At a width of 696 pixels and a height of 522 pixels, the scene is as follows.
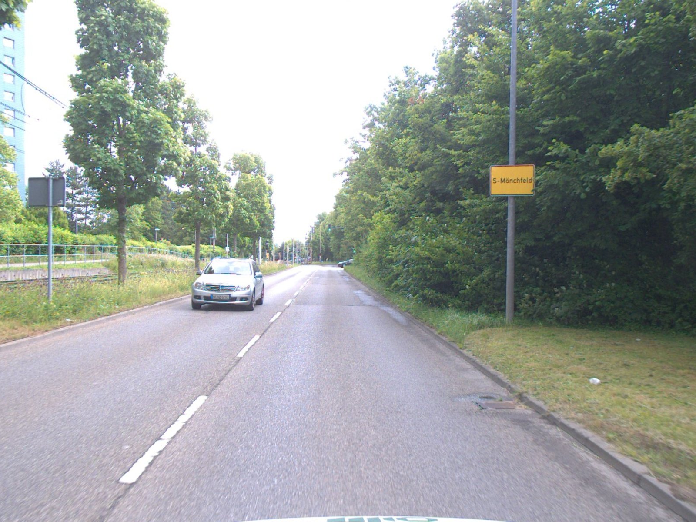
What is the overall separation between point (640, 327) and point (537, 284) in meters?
2.70

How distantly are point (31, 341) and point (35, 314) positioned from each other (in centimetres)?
189

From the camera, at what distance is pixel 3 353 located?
1059cm

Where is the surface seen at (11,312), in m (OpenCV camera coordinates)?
(-6.26, 0.92, 13.06)

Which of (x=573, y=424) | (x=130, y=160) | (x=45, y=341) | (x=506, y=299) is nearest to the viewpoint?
(x=573, y=424)

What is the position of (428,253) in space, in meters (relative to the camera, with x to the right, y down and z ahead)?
(1.89, -0.17, 16.45)

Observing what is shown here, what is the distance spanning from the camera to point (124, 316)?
663 inches

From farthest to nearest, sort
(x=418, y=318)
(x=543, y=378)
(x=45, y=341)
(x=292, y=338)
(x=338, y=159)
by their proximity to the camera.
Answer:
(x=338, y=159)
(x=418, y=318)
(x=292, y=338)
(x=45, y=341)
(x=543, y=378)

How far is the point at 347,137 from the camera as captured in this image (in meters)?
57.0

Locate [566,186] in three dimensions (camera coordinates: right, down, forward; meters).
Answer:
(4.19, -1.37, 13.50)

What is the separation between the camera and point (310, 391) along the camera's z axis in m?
8.05

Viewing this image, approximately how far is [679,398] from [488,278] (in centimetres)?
886

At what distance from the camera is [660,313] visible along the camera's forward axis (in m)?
14.3

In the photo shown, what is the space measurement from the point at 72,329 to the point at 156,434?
817cm

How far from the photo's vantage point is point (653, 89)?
44.9 ft

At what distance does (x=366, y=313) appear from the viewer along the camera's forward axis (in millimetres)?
19814

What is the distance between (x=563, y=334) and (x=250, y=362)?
584cm

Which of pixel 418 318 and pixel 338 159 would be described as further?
pixel 338 159

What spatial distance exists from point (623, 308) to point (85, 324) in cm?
1104

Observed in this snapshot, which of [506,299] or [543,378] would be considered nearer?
[543,378]

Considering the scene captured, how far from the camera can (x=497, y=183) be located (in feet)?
48.1

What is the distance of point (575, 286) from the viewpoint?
1492 cm

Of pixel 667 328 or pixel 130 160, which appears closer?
pixel 667 328
